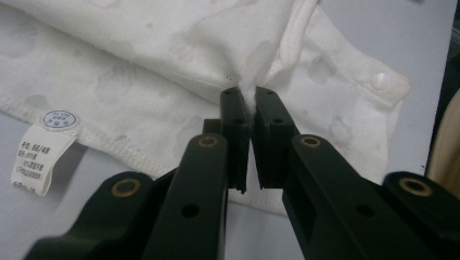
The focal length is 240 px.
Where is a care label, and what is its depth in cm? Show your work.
Location: (41, 157)
Edge pixels: (23, 185), (64, 110)
Span in pixels = √((64 − 23)² + (185 − 110)²) = 85 px
True span ≈ 3.3 cm
Depth = focal length × true span / span in pixels = 240 × 3.3 / 85 = 9.3 cm
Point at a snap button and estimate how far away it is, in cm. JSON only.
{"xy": [379, 81], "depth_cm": 13.3}
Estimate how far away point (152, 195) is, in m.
0.061
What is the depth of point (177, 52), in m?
0.106
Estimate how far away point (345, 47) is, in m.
0.134
